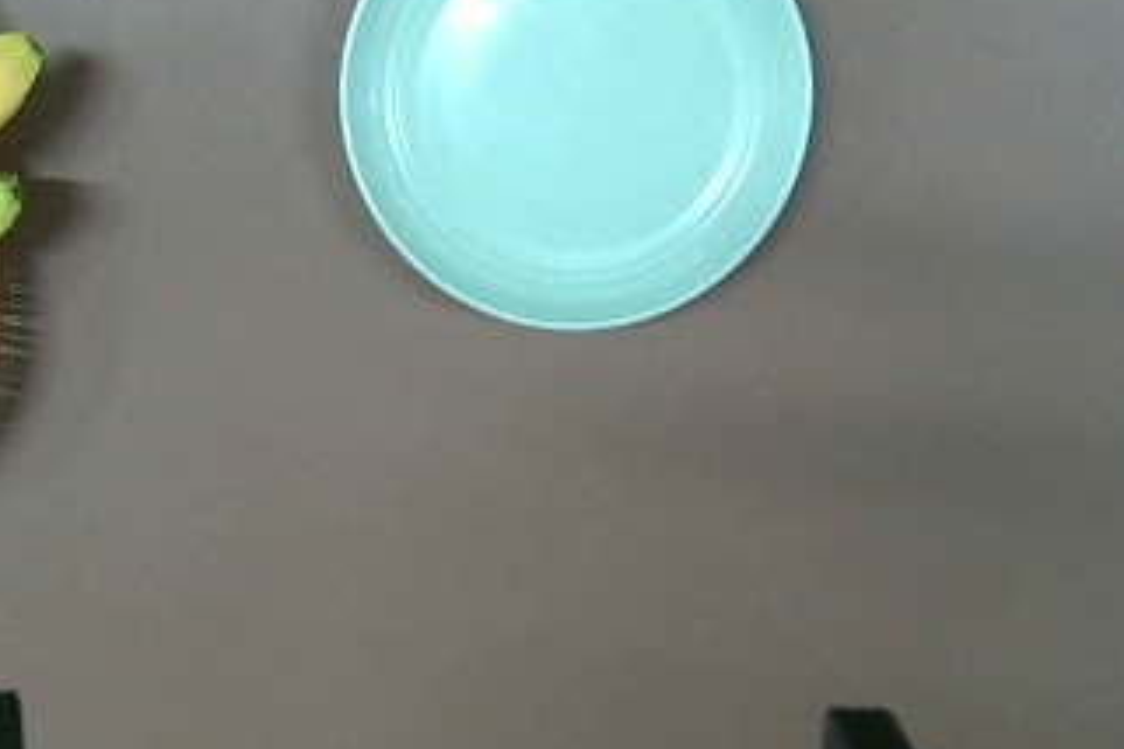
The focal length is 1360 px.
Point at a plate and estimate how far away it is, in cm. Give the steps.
Location: (579, 89)
Opposite edges: (341, 94), (814, 94)
Apparent size = 814 - 341 = 473 px
Real size ≈ 19.9 cm
Distance = focal length · real size / apparent size = 1360 · 19.9 / 473 = 57.2 cm
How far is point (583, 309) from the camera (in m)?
0.59
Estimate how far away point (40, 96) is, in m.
0.60
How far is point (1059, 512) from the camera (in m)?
0.62
